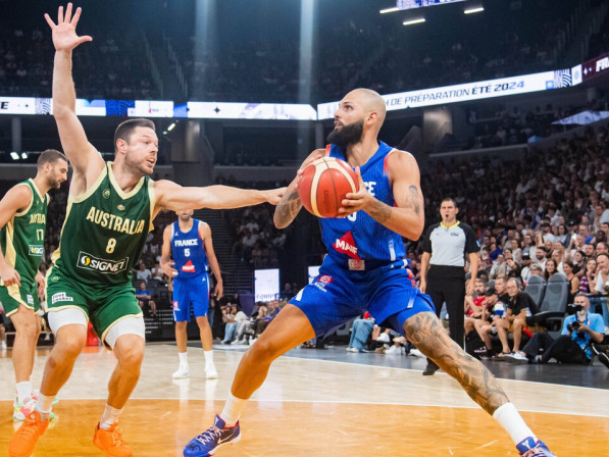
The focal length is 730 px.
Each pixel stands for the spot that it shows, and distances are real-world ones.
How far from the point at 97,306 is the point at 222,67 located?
92.9 feet

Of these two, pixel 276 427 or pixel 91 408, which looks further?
pixel 91 408

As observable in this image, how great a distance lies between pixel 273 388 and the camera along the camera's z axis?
25.7 feet

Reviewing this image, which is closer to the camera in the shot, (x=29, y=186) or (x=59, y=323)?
(x=59, y=323)

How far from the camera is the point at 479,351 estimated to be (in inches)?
478

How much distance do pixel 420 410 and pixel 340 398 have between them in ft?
3.60

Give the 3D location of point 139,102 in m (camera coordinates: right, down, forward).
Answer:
(-6.23, -4.75, 27.66)

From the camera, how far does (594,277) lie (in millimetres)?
11596

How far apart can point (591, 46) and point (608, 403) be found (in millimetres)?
21156

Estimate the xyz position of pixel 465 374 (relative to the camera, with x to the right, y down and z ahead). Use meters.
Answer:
(0.85, 0.78, 3.87)

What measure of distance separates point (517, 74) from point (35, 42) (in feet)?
65.0

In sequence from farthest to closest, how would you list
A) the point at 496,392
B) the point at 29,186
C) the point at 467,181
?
the point at 467,181, the point at 29,186, the point at 496,392

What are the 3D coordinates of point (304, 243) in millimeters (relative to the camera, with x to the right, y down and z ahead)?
(0, 519, 25704)

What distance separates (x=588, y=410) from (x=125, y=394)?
3789 millimetres

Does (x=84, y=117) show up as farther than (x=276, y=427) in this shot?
Yes

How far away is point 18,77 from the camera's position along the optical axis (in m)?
28.9

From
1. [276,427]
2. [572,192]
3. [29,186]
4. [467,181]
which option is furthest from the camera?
[467,181]

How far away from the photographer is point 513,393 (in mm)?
7101

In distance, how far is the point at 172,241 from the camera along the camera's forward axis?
29.9ft

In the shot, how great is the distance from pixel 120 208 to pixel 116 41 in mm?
29445

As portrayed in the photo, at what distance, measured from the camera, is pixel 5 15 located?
3172cm

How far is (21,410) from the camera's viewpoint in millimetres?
5893

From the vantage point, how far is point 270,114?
28.9 m
